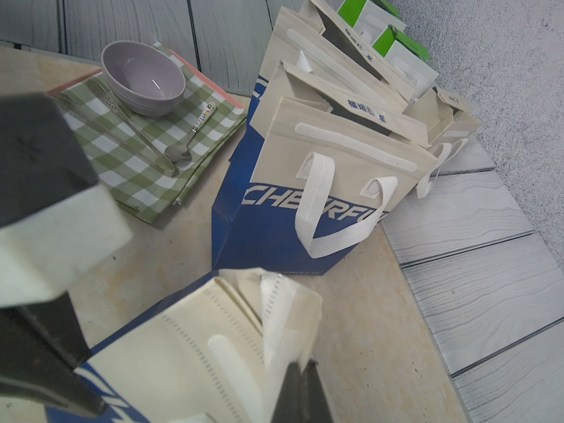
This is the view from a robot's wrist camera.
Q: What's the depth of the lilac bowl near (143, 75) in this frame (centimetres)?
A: 45.2 centimetres
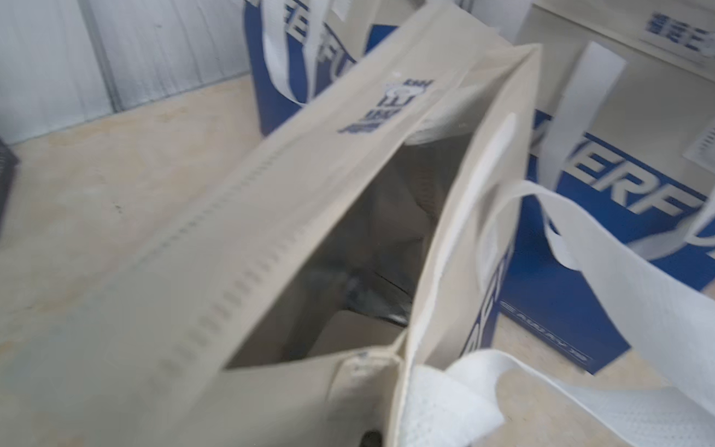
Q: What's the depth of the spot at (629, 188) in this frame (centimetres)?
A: 24.2 centimetres
